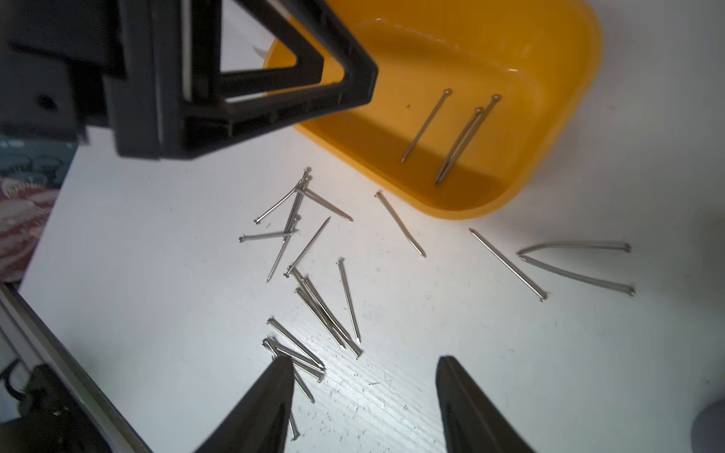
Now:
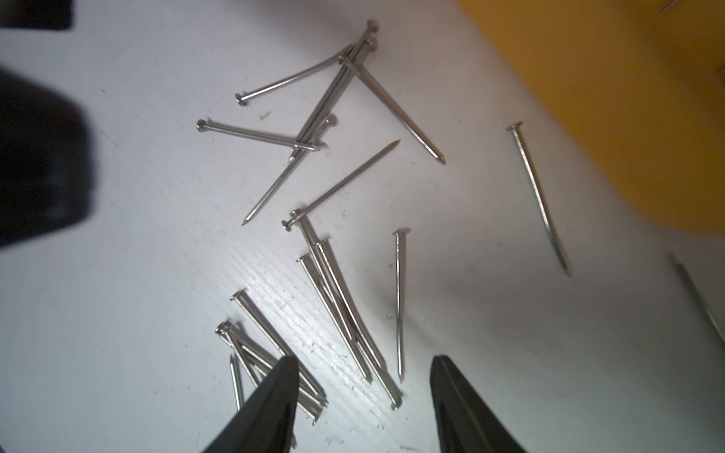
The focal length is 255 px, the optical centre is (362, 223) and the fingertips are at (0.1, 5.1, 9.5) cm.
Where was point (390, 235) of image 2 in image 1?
[335, 264]
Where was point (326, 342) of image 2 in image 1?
[318, 333]
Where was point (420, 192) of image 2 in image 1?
[344, 238]
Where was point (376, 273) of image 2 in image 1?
[334, 286]
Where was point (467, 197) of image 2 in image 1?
[367, 233]
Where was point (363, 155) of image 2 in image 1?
[315, 229]
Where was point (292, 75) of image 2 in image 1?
[277, 203]
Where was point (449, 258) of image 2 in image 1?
[366, 267]
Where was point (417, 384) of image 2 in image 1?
[368, 343]
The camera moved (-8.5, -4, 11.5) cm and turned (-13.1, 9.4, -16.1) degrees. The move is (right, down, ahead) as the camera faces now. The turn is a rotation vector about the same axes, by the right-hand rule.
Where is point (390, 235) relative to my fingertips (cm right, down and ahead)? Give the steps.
Match in image 1: (335, 264)
Lens distortion: small
With the camera's turn undone = (335, 264) rotated by (13.1, -9.4, 16.1) degrees = (290, 191)
Shift in x = 290 - 390 = -100 px
Pixels from centre = 290 - 362 = -72 px
Depth = (focal length × move right - pixels from centre × move ahead) / shift = (255 × (-8.5) - (-72) × 11.5) / (-100) = (-2167.5 - (-828)) / (-100) = -1339.5 / (-100) = 13.4 cm
Right of the camera = (x - centre x) × depth / focal length = (390 - 362) × 13.4 / 255 = 1.5 cm
Down from the camera = (y - centre y) × depth / focal length = (235 - 223) × 13.4 / 255 = 0.6 cm
From the fingertips = (right, down, depth) - fingertips = (1.5, 0.6, 13.4) - (0.1, 5.1, 9.5) = (1.4, -4.5, 3.9) cm
Is that point where the fingertips would close? no
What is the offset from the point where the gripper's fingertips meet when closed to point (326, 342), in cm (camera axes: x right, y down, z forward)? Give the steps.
Match in image 1: (318, 333)
Lens distortion: small
With the camera's turn undone = (318, 333) rotated by (13.1, -9.4, 16.1) degrees = (257, 252)
Shift in y = 252 - 342 = -90 px
Pixels from centre = 252 - 223 = 29 px
Depth = (focal length × move down - pixels from centre × move ahead) / shift = (255 × (-4) - 29 × 11.5) / (-90) = (-1020 - 333.5) / (-90) = -1353.5 / (-90) = 15.0 cm
Right of the camera ≈ -2.2 cm
Down from the camera ≈ 6.5 cm
From the fingertips = (right, down, depth) - fingertips = (-2.2, 6.5, 15.0) - (0.1, 5.1, 9.5) = (-2.3, 1.4, 5.5) cm
Is that point where the fingertips would close? no
